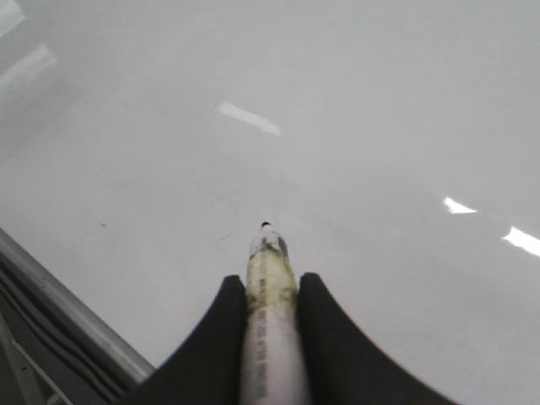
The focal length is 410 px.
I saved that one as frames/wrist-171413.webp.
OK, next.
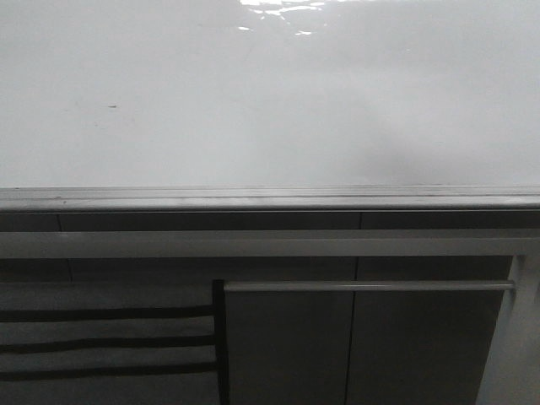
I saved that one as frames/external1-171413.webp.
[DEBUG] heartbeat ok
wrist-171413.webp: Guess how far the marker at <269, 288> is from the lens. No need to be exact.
11 centimeters
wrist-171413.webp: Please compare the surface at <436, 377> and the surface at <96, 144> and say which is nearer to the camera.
the surface at <436, 377>
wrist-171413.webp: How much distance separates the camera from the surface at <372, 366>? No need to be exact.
7 centimeters
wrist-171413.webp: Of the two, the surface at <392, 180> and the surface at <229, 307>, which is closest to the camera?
the surface at <229, 307>
